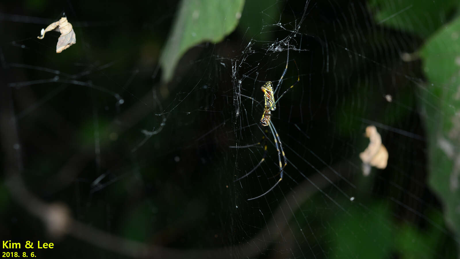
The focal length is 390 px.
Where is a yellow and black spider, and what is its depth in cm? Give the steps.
Location: (270, 124)
Endpoints: (264, 194), (288, 45)
Span in the image = √((288 − 264)² + (194 − 45)²) = 151 px
Actual span ≈ 6.9 cm
Depth = focal length × actual span ÷ span in the image = 390 × 6.9 ÷ 151 = 17.8 cm
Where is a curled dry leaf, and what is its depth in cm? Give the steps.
Location: (374, 151)
Endpoints: (368, 174), (374, 125)
Span in the image = √((374 − 368)² + (174 − 125)²) = 49 px
Actual span ≈ 2.4 cm
Depth = focal length × actual span ÷ span in the image = 390 × 2.4 ÷ 49 = 19.1 cm
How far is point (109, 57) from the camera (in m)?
0.27
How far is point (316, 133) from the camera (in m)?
0.24
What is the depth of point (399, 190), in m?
0.23
